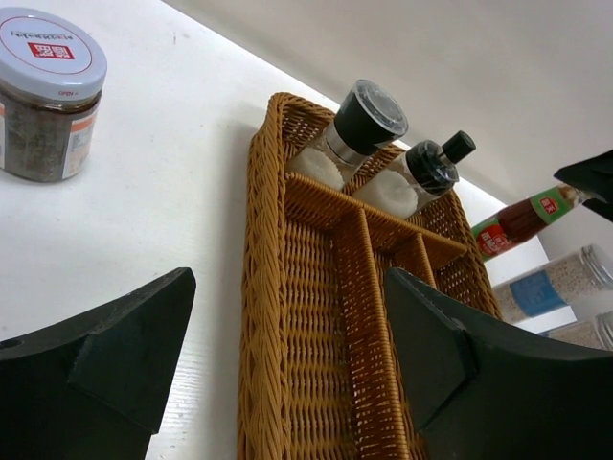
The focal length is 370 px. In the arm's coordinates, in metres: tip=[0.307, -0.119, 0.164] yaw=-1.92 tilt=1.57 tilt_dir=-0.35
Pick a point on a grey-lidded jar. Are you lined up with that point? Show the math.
Grey-lidded jar: at (369, 120)
Where the gripper would land if lowered straight down: (166, 378)
Offset right in the image: about 0.081 m
Offset up in the image: about 0.187 m
Image right, in the arm's axes = (cos(yaw), sin(yaw)) = (cos(-1.92), sin(-1.92)) = (-0.342, -0.940)
Image up, in the arm's axes = (-sin(yaw), cos(yaw)) = (0.940, -0.342)
Move = offset right * image right + offset up * image up = 0.081 * (-0.342, -0.940) + 0.187 * (0.940, -0.342) = (0.148, -0.140) m
Target = tip + move = (0.307, -0.119) + (0.148, -0.140) = (0.455, -0.259) m
Distance to move = sqrt(0.148^2 + (-0.140)^2) = 0.204 m
Lined up (within 0.02 m)? 0.204 >= 0.02, so no
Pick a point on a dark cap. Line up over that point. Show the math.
Dark cap: at (456, 149)
Where the gripper would land if lowered straight down: (166, 378)
Offset right in the image: about 0.191 m
Offset up in the image: about 0.218 m
Image right, in the arm's axes = (cos(yaw), sin(yaw)) = (cos(-1.92), sin(-1.92)) = (-0.342, -0.940)
Image up, in the arm's axes = (-sin(yaw), cos(yaw)) = (0.940, -0.342)
Move = offset right * image right + offset up * image up = 0.191 * (-0.342, -0.940) + 0.218 * (0.940, -0.342) = (0.140, -0.254) m
Target = tip + move = (0.307, -0.119) + (0.140, -0.254) = (0.447, -0.373) m
Distance to move = sqrt(0.140^2 + (-0.254)^2) = 0.290 m
Already lined up (within 0.02 m)? 0.290 >= 0.02, so no
